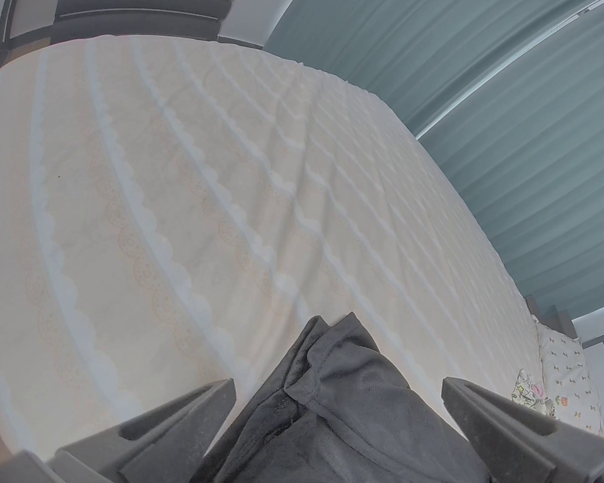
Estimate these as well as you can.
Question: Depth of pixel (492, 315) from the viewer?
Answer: about 47.4 cm

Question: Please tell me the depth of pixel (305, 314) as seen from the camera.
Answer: about 19.8 cm

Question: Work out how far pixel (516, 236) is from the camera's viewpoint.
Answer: about 109.2 cm

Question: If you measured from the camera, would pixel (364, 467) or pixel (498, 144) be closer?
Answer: pixel (364, 467)

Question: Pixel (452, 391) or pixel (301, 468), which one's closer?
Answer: pixel (452, 391)

